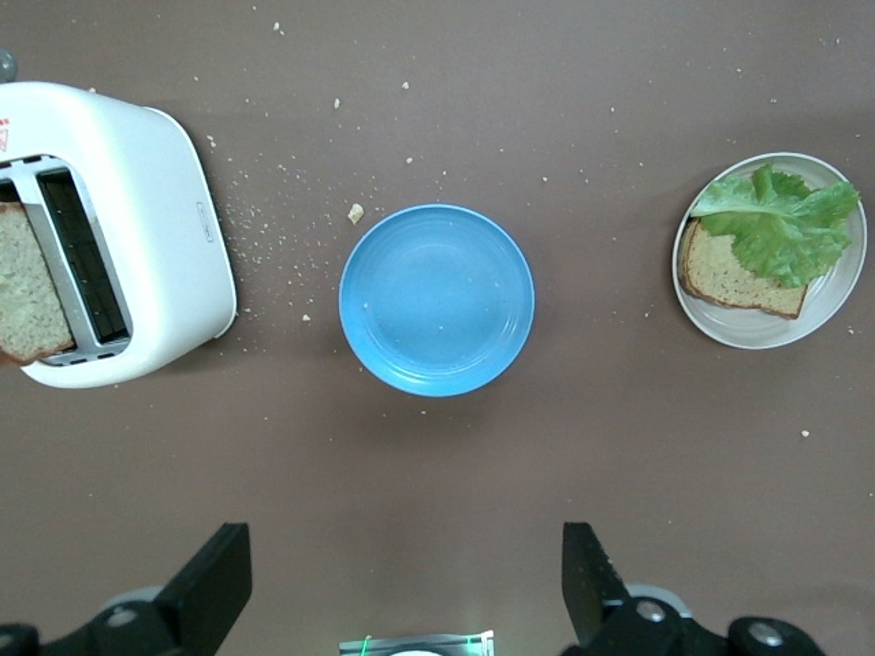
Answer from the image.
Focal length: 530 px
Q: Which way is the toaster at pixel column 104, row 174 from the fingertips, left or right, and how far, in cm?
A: Should be 22.9 centimetres left.
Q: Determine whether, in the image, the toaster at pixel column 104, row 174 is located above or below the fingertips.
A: In the image, the toaster at pixel column 104, row 174 is above the fingertips.
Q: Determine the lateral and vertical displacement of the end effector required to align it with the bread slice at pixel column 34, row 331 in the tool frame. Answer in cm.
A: Move 27.7 centimetres left and 4.6 centimetres up.
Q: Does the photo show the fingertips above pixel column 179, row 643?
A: Yes.
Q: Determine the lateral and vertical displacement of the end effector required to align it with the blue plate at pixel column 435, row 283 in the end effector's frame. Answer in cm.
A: The gripper should go 0.3 centimetres right and 8.0 centimetres up.
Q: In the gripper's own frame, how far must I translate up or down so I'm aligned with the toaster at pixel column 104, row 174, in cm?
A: For the arm to point straight at the toaster at pixel column 104, row 174, its up/down shift in the gripper's own frame is 15.7 centimetres up.
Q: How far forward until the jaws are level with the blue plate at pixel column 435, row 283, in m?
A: 0.393 metres along the approach axis.
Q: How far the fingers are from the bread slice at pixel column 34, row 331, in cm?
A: Approximately 35.1 centimetres.
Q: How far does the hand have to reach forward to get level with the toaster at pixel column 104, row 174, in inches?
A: The toaster at pixel column 104, row 174 is 8.7 inches ahead.
